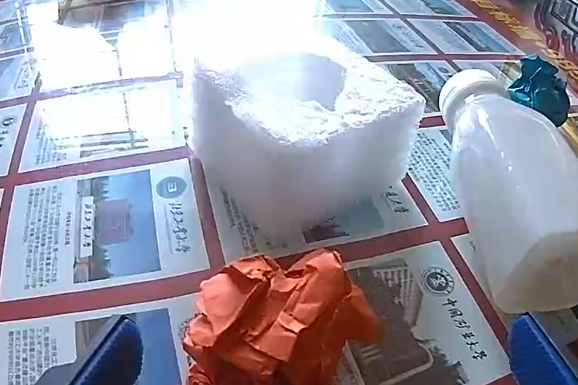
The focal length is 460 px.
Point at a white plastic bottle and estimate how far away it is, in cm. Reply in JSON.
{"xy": [528, 200], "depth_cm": 15.9}
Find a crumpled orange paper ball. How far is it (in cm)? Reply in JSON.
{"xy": [276, 340], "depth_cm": 12.4}
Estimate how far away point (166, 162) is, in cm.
22.5
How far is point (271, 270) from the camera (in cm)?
14.4
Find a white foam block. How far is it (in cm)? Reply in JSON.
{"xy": [301, 134], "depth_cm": 17.0}
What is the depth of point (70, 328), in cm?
15.1
